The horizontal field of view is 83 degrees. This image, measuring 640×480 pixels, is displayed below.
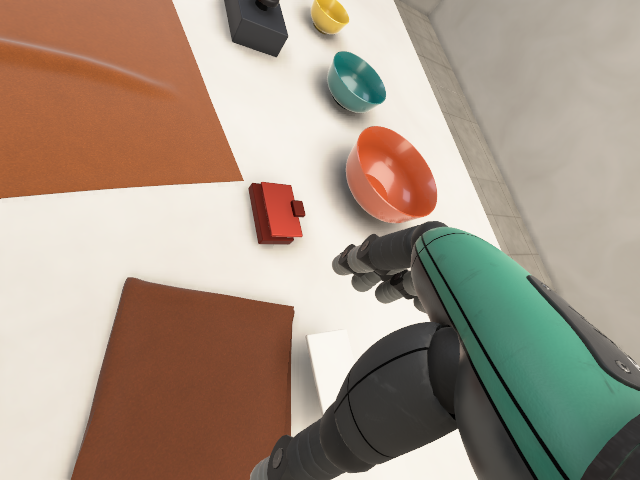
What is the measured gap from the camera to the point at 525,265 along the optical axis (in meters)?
2.46

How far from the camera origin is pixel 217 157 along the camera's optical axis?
513 mm

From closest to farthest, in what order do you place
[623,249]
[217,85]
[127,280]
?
[127,280], [217,85], [623,249]

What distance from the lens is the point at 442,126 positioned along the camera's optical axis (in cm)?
95.1

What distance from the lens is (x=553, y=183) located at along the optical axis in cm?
256.8

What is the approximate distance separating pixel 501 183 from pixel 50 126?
2974 mm

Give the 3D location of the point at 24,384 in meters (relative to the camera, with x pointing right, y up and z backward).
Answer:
(-0.252, -0.123, -0.306)

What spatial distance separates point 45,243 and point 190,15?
46.0 cm

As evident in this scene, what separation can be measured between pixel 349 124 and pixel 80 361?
1.948 feet

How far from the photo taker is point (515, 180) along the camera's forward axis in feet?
9.14

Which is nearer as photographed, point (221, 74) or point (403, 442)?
point (403, 442)

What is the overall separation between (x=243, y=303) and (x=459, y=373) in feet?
1.23

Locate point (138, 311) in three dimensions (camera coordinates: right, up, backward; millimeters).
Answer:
(-188, -74, -371)

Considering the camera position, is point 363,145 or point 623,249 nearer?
point 363,145

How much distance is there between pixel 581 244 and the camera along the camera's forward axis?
7.947ft

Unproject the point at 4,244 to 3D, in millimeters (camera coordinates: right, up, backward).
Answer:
(-298, -4, -339)

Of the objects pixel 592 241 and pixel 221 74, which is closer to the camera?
pixel 221 74

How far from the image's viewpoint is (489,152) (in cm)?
293.5

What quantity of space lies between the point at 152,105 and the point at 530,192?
2.86m

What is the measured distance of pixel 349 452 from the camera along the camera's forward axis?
0.11 metres

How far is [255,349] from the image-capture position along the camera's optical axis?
424 mm

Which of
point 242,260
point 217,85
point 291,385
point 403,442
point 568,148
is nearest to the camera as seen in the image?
point 403,442

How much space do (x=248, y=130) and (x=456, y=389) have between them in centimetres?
54.7
